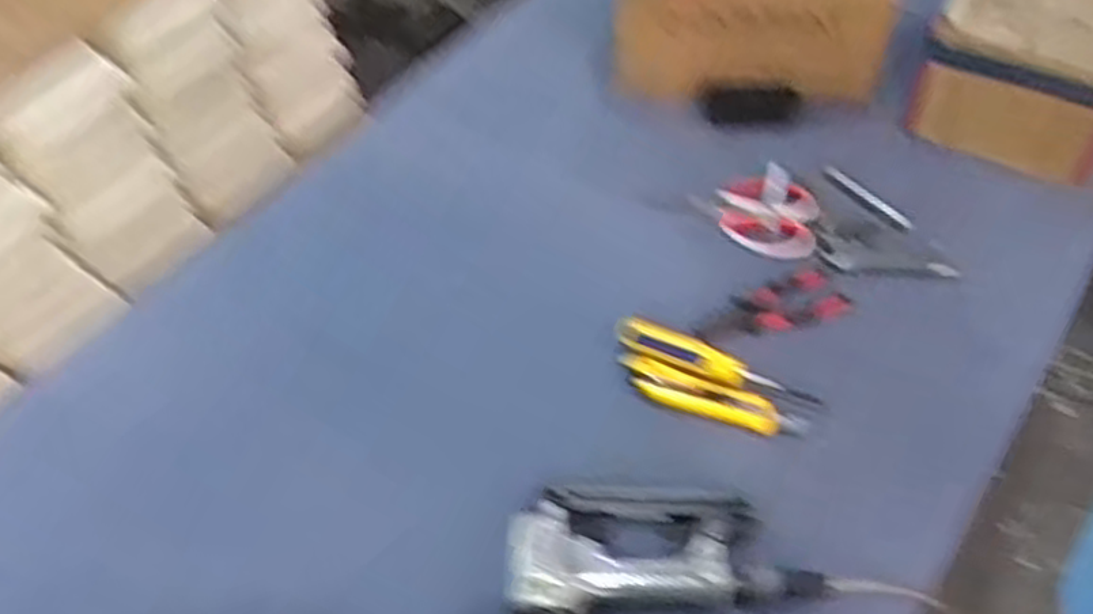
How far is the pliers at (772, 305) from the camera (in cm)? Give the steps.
Edge pixels: (691, 333), (837, 289)
Real size parallel to the image plane ~ 15.0 cm
Size in pixels = sqrt((837 - 691)**2 + (333 - 289)**2) = 152 px
Focal length ~ 960 px
Distance from the camera = focal length * real size / size in pixels = 960 * 15.0 / 152 = 94.7 cm
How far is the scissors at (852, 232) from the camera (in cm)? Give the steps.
Edge pixels: (714, 212), (957, 268)
Real size parallel to the image plane ~ 25.8 cm
Size in pixels = sqrt((957 - 714)**2 + (268 - 212)**2) = 249 px
Distance from the camera = focal length * real size / size in pixels = 960 * 25.8 / 249 = 99.5 cm
